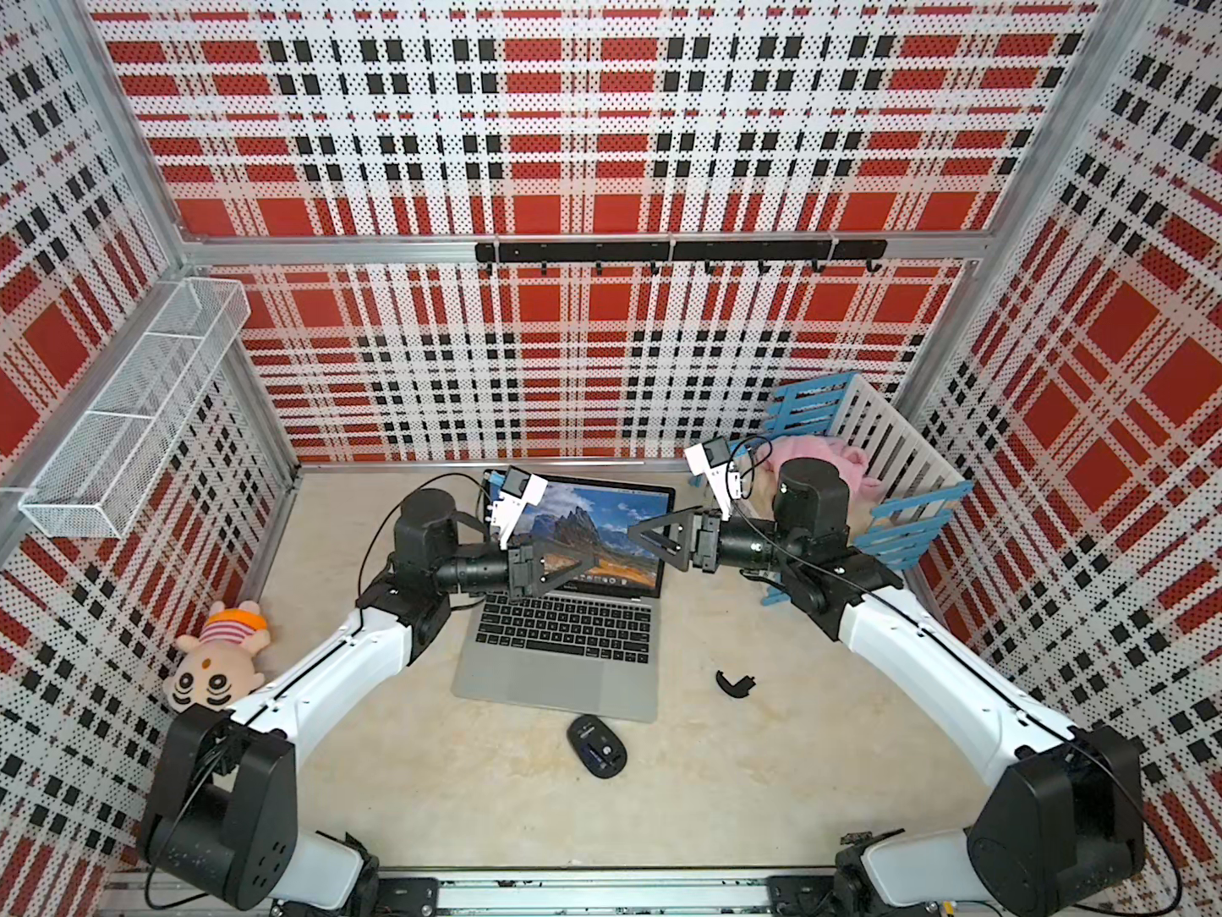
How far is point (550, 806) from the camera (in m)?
0.837
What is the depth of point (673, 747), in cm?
88.2
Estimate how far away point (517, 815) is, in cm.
82.7
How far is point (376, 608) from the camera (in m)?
0.613
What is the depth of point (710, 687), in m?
0.946
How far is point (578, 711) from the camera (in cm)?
91.0
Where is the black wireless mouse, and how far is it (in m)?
(599, 746), 0.852 m
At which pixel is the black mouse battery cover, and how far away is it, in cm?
(740, 689), 93.7 cm
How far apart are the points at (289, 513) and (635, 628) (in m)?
0.689
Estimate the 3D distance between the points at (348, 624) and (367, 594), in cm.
7.3
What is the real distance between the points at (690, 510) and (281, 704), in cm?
42.7
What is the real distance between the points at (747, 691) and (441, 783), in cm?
46.5
